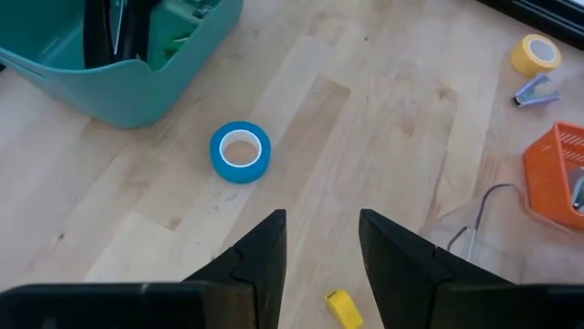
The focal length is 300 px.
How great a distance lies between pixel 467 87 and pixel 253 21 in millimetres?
312

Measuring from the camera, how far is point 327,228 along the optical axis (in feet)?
1.023

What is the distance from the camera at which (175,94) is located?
314 millimetres

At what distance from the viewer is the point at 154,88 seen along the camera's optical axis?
269mm

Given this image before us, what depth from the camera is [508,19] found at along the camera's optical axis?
19.05 inches

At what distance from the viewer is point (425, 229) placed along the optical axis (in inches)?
12.93

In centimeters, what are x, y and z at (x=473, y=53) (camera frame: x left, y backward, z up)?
(-26.9, -44.1, 17.2)

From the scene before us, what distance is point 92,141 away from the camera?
305 mm

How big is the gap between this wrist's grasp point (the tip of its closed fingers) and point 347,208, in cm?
22.0

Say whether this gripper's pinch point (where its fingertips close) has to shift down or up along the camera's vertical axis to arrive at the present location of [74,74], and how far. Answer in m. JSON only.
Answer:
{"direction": "up", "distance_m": 0.084}

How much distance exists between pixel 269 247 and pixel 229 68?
0.330 metres

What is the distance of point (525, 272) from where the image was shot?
0.328m

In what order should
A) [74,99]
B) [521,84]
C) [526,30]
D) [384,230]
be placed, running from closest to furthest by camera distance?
[384,230] → [74,99] → [521,84] → [526,30]

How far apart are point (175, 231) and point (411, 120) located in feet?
1.009

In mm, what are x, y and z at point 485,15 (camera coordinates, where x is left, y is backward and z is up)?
(-313, -478, 250)

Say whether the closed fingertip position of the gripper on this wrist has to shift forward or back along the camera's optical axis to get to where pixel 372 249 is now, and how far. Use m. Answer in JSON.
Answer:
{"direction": "back", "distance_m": 0.018}

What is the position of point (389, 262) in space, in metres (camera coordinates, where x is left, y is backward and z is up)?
(-0.026, -0.080, -0.026)

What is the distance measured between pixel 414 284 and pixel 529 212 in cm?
39.1

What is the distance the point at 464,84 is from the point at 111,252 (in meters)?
0.476

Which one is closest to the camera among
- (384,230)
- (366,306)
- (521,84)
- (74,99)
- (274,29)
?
(384,230)

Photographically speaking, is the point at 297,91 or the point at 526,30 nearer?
the point at 297,91

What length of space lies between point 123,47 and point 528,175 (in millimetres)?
501

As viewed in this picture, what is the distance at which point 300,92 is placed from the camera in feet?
1.203

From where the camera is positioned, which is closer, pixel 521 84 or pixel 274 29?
pixel 274 29

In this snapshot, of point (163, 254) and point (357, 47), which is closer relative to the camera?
point (163, 254)

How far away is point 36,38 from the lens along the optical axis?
1.052ft

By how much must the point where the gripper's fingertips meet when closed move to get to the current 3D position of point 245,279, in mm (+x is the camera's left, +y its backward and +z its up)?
(20, 50, -3)
